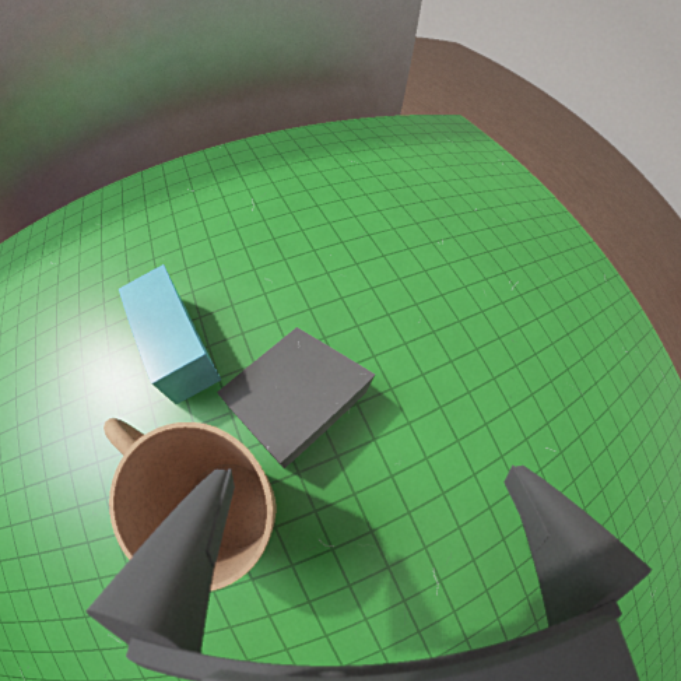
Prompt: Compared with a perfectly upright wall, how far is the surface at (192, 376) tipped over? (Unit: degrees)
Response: 0 degrees

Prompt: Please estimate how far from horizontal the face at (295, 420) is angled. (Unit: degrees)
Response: 26 degrees

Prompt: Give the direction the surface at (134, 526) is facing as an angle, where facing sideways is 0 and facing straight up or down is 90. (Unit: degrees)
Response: 3 degrees

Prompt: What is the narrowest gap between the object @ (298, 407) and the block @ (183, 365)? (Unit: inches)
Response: 0.2 inches

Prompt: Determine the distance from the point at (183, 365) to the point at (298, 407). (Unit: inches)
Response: 2.9 inches

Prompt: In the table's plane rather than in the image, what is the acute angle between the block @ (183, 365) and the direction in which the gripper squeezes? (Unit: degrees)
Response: 57 degrees

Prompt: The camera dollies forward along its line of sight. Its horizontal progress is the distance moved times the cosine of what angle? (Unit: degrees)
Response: 62 degrees

